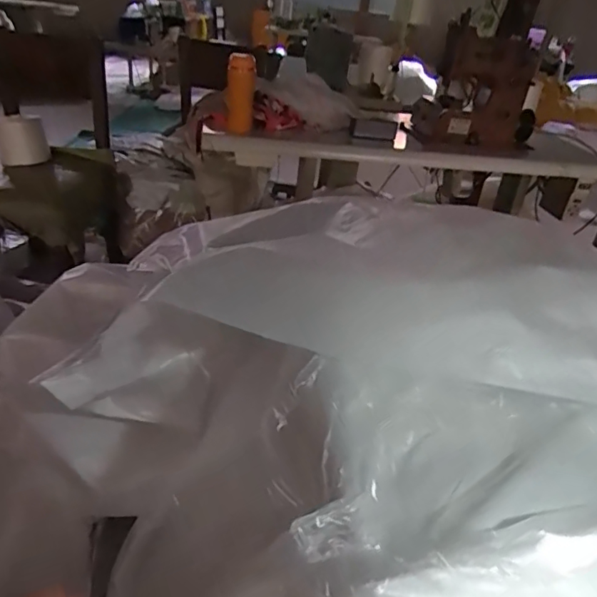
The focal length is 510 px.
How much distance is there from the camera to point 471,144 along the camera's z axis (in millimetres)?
1455

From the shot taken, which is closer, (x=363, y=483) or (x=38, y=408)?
(x=363, y=483)

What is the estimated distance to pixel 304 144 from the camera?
1370 mm

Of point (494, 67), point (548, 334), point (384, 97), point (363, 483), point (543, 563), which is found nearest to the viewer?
point (543, 563)

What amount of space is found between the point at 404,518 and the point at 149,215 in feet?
5.476

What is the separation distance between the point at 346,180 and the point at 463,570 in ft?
6.589

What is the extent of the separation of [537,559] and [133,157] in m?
1.744

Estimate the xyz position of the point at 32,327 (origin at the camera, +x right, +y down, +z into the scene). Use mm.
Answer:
(-340, 38, 646)

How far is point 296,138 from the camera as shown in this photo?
1.344 m

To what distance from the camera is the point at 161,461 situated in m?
0.656

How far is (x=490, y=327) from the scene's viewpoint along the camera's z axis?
1.463 feet

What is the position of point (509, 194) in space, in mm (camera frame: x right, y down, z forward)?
(699, -344, 1713)

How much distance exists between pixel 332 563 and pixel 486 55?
4.530 feet

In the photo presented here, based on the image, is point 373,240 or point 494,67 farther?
point 494,67

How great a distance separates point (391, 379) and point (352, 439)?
0.072 metres

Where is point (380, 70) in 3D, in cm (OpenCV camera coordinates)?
(34.5, -95.7, 217.6)

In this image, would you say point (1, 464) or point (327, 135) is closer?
point (1, 464)

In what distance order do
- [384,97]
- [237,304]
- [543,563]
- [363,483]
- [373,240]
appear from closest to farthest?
[543,563]
[363,483]
[237,304]
[373,240]
[384,97]

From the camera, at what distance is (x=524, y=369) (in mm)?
435

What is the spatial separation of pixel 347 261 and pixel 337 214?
12.7 cm

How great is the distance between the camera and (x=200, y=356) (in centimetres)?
63.5

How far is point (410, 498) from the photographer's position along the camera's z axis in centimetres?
37.7

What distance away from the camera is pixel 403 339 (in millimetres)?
458
